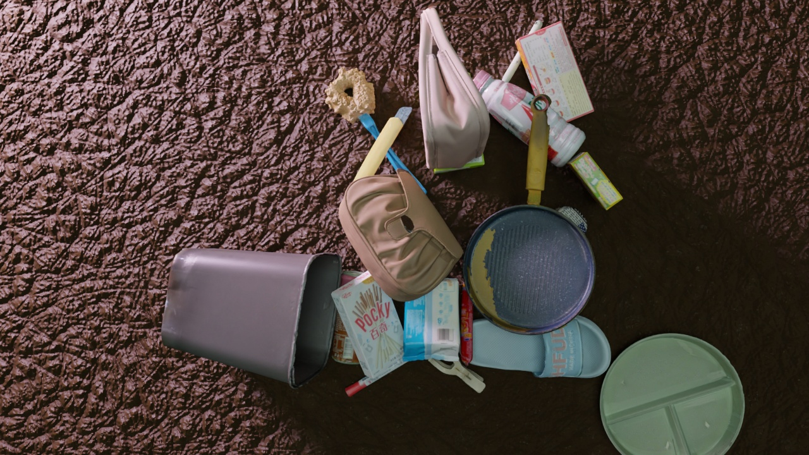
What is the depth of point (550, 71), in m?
0.94
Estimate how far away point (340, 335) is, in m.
0.93
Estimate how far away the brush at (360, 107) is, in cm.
97.2
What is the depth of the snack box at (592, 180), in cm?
90.2
